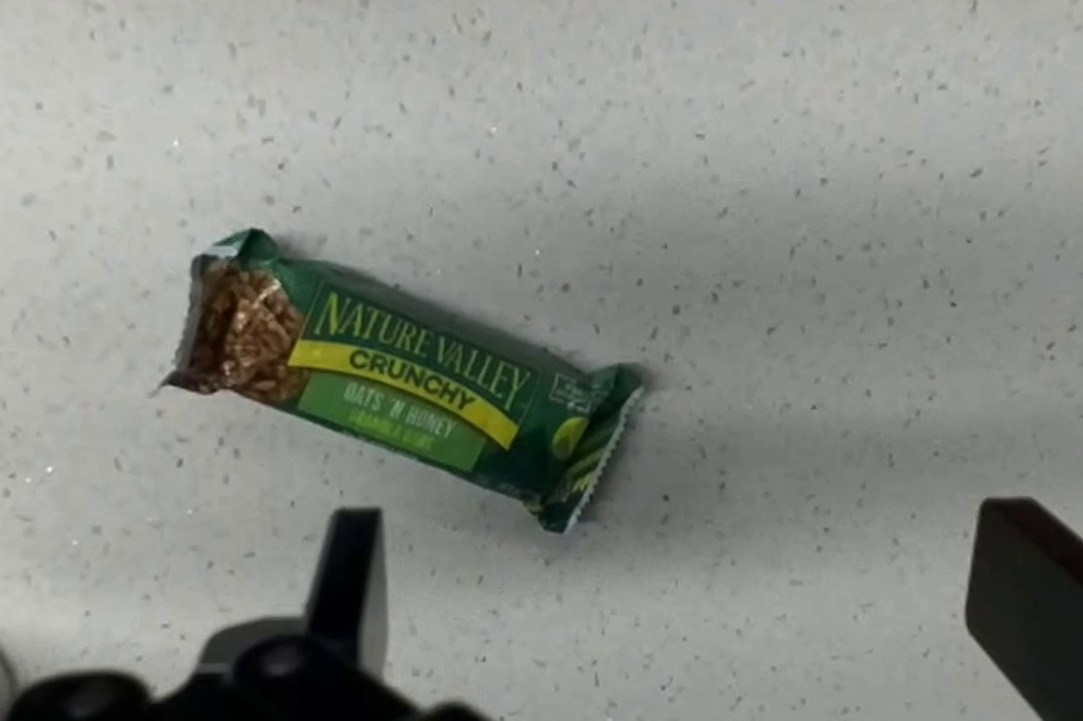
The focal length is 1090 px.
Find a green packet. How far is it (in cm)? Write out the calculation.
Pixel: (306, 339)
Edge pixels: (192, 301), (607, 455)
Span in the image = sqrt((607 - 192)**2 + (455 - 301)**2) = 443 px
Real span ~ 12.8 cm
Depth = focal length * real span / span in the image = 1090 * 12.8 / 443 = 31.5 cm
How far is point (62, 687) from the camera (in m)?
0.109
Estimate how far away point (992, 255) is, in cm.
33.4
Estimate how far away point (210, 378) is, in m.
0.298
